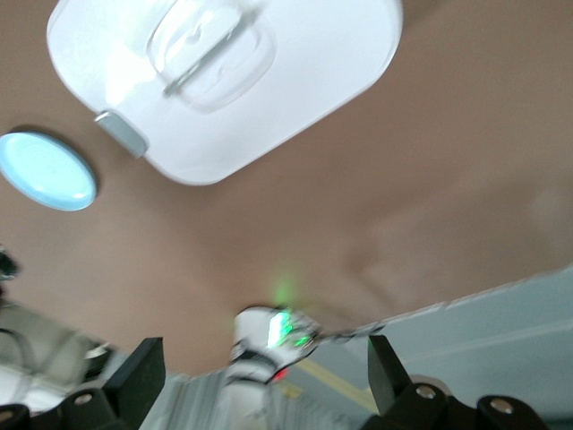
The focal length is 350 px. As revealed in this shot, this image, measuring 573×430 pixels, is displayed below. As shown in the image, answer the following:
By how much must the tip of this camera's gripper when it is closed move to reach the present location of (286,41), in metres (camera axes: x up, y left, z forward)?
(0.224, -0.009, 0.159)

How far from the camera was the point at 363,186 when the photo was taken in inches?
24.22

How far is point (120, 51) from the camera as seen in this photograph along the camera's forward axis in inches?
13.76

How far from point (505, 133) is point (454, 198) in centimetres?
13.5

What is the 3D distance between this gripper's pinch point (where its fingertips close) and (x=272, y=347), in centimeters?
76.7

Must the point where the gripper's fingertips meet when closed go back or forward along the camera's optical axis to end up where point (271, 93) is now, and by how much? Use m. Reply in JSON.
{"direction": "forward", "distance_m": 0.198}

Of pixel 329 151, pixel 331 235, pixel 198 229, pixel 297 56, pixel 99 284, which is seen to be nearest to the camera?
pixel 297 56

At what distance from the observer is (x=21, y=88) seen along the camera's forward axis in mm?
570

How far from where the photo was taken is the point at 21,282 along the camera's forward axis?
1035 millimetres

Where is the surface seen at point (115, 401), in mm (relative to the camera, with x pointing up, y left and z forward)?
(-60, 56, 111)

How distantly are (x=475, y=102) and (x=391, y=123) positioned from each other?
11.7cm

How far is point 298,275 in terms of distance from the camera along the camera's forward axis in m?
0.82

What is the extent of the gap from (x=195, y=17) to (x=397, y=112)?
0.32 m

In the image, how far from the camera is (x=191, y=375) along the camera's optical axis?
4.507 ft

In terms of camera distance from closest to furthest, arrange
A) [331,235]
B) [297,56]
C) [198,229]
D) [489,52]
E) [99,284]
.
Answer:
[297,56] < [489,52] < [331,235] < [198,229] < [99,284]

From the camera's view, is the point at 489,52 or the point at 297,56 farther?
the point at 489,52

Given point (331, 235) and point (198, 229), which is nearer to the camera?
point (331, 235)

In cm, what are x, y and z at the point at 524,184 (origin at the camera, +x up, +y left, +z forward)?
(5.3, -38.9, 56.6)

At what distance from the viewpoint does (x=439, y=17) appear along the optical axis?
42.4 cm

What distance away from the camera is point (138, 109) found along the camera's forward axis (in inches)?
15.49

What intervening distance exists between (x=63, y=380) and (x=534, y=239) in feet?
5.79

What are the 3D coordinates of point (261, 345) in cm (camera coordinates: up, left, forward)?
(-32.5, 6.7, 87.2)

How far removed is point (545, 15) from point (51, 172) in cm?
84.9

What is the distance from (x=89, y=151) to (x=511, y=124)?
0.71m

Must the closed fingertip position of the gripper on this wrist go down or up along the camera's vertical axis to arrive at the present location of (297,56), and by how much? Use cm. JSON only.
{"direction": "up", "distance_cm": 21.3}

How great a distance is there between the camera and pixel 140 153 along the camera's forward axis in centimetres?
43.7
